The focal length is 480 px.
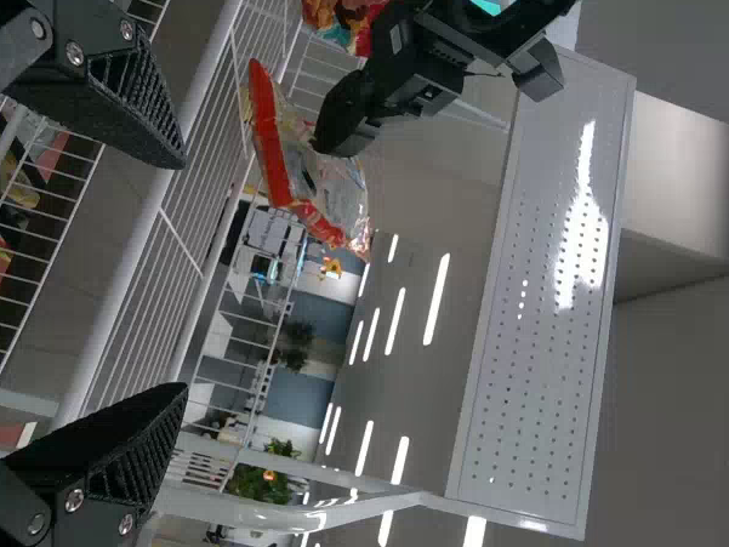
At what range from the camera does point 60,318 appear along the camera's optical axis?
0.601 meters

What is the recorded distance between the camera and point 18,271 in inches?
21.34

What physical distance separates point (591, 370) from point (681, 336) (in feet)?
6.040

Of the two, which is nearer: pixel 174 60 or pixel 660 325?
pixel 174 60

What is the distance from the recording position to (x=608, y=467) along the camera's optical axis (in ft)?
7.556

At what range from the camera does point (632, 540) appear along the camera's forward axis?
2.043 meters

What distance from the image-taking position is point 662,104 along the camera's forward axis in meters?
2.045

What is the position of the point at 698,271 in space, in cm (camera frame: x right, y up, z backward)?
(142.4, 1.0, -200.4)

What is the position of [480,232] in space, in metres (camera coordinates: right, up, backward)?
(0.540, 0.191, -2.211)

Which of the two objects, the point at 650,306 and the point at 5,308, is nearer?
the point at 5,308

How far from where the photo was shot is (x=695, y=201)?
1947mm

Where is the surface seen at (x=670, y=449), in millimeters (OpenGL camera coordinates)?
(1295, -748, -1988)

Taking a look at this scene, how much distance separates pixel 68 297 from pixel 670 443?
7.492ft

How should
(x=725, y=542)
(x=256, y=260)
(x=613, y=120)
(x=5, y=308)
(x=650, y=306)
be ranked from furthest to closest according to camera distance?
(x=256, y=260) > (x=650, y=306) > (x=725, y=542) > (x=613, y=120) > (x=5, y=308)

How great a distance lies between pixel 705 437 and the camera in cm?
184.3

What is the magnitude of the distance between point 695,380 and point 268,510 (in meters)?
2.225

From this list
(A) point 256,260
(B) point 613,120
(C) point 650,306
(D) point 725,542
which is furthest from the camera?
(A) point 256,260

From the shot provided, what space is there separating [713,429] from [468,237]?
1.257m

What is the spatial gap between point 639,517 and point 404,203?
5.627 ft

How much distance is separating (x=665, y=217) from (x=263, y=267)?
3.426 m

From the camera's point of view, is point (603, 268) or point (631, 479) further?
point (631, 479)

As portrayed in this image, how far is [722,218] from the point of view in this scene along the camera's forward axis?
6.385ft

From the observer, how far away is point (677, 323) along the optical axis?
2144 mm
